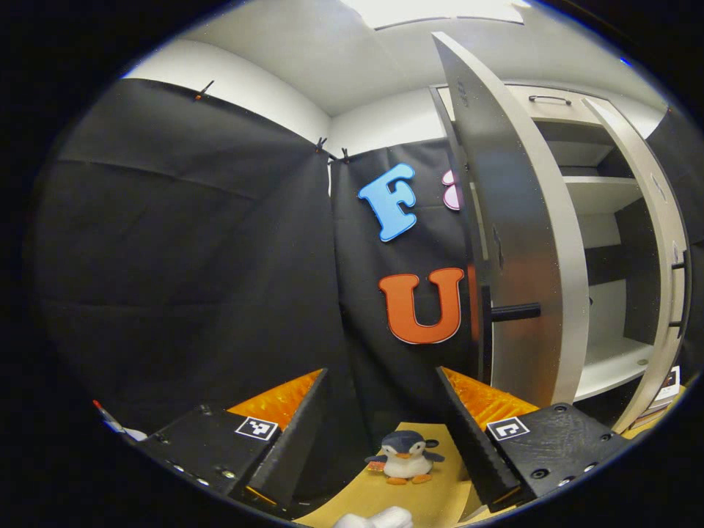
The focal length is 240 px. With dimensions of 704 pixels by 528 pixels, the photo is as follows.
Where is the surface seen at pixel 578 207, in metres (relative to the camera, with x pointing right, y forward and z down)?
(0.526, 0.343, -0.160)

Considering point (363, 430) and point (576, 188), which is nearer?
point (576, 188)

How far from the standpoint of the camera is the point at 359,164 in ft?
3.244

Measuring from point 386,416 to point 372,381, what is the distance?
228 mm

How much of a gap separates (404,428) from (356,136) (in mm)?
1704

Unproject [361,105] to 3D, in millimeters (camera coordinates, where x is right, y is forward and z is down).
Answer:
(18, 1255, -1229)

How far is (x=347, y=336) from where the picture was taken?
0.920 m

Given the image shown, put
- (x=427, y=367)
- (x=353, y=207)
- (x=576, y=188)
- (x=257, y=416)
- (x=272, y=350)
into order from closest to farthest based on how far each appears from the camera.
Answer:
(x=257, y=416), (x=576, y=188), (x=272, y=350), (x=427, y=367), (x=353, y=207)

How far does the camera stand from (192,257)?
50.2cm

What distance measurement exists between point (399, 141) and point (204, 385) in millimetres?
1385

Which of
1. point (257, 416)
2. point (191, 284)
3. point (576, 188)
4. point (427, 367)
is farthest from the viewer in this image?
point (427, 367)

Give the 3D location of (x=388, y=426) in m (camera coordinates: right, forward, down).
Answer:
(0.134, 0.829, 0.852)

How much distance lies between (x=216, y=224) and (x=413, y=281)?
0.696m

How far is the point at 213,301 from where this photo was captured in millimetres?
540

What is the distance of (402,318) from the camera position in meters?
0.844

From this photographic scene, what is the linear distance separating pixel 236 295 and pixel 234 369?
0.239m

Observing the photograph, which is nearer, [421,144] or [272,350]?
[272,350]

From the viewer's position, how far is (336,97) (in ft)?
3.874

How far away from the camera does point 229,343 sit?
55.0 cm

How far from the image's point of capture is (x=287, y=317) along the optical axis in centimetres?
71.6

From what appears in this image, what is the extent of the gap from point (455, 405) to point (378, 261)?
0.829m

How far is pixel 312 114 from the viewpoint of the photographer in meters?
1.214
